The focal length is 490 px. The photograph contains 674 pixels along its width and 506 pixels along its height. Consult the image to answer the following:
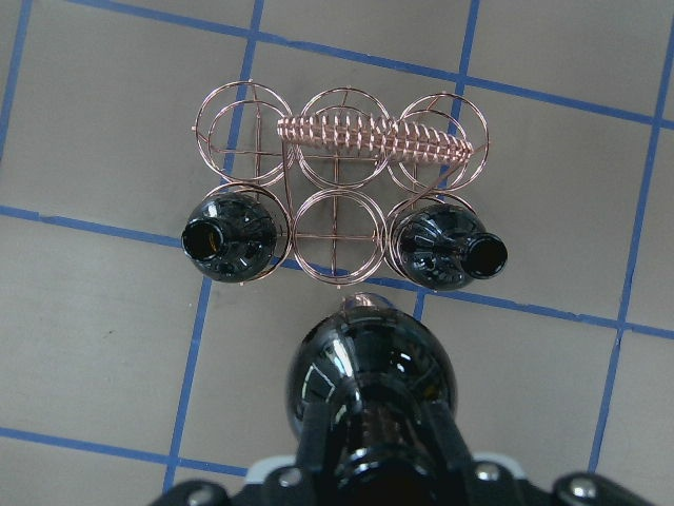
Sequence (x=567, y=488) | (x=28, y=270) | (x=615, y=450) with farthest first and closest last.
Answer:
(x=615, y=450) → (x=28, y=270) → (x=567, y=488)

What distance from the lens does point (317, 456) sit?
12.0 cm

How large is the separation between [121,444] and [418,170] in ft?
1.482

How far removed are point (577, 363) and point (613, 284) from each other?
0.101 m

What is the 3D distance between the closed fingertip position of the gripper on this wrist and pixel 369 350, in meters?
0.037

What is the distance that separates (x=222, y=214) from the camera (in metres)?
0.372

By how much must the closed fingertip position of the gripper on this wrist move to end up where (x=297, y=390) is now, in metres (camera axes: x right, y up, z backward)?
(-0.029, 0.002, -0.040)

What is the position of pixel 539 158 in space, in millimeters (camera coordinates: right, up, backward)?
(225, 104, -556)

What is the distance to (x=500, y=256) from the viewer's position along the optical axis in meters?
0.296

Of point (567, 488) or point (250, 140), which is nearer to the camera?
point (567, 488)

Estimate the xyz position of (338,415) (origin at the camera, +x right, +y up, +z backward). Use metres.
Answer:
(-0.001, -0.051, -0.150)

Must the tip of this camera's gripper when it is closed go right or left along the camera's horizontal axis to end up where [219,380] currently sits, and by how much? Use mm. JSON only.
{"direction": "left", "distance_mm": 149}

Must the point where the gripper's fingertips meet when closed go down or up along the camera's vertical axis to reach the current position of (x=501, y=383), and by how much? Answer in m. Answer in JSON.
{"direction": "down", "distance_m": 0.094}

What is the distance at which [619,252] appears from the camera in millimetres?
565

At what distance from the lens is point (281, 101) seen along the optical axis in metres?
0.535

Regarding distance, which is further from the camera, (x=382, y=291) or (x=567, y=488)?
(x=382, y=291)

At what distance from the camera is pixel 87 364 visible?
53.7cm

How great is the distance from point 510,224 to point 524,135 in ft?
0.335

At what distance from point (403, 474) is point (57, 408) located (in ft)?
1.803

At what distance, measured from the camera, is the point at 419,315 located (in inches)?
21.78

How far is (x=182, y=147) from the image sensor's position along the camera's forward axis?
0.534 metres

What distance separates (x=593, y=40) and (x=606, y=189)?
17.0 cm

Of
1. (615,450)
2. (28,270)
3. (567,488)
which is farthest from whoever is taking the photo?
(615,450)

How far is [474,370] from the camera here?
22.03 inches

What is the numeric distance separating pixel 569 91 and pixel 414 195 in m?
0.215

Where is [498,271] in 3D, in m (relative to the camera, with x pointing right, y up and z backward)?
(0.095, -0.013, -0.296)

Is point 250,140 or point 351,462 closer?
point 351,462
